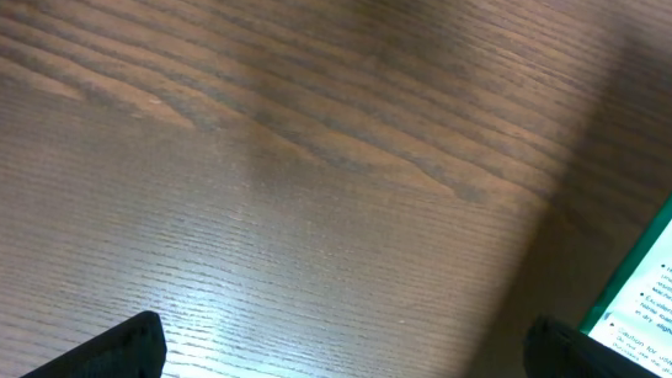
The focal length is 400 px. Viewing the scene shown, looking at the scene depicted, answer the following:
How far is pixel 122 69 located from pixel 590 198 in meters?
0.301

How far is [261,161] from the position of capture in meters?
0.234

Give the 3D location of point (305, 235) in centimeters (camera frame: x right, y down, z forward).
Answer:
(-1.8, 2.8, 23.9)

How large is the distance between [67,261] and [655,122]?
382 mm

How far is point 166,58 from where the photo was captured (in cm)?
22.5

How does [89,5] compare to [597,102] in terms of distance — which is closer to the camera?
[89,5]

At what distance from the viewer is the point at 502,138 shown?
0.255 m

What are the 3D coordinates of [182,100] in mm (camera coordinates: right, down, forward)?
(-87, -50, 227)

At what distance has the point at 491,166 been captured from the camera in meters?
0.254

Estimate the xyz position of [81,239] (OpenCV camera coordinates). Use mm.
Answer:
(-141, 28, 221)

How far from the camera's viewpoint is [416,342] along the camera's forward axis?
25.0cm

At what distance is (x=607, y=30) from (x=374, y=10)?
160mm

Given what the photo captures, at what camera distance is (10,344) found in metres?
0.217

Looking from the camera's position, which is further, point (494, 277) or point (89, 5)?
point (494, 277)

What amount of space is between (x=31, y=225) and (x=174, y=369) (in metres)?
0.112

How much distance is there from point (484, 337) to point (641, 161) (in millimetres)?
163

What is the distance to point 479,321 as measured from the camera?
0.838 ft

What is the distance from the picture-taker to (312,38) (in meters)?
0.237

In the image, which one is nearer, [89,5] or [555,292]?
[89,5]

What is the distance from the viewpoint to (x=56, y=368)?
6.7 centimetres

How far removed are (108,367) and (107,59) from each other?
198mm
